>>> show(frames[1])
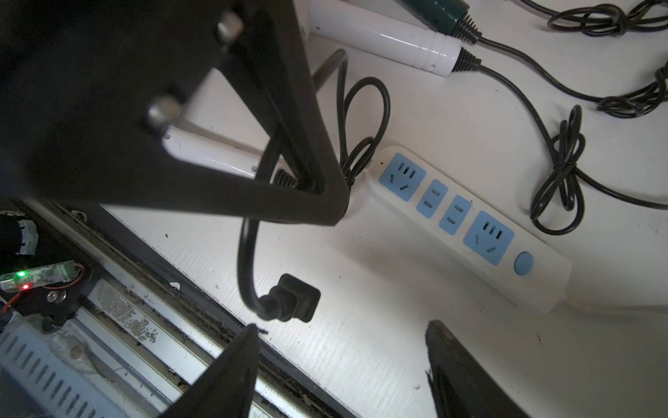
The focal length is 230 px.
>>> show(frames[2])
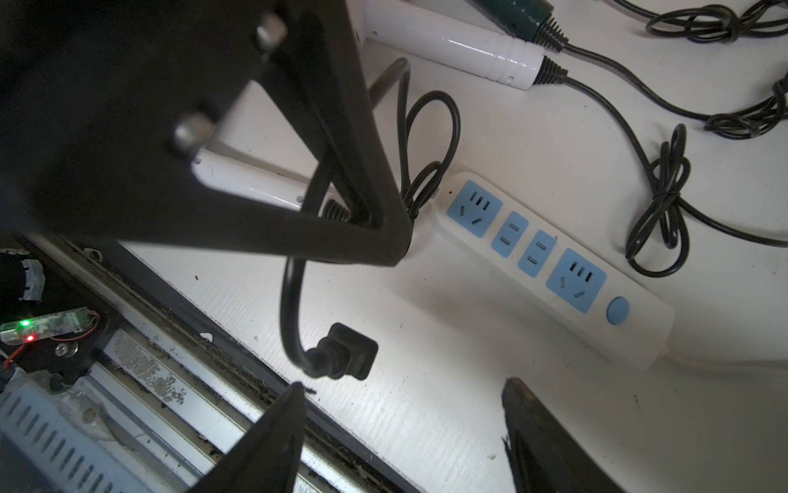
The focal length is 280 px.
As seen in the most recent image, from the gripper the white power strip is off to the right.
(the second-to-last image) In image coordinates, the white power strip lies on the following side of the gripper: right.
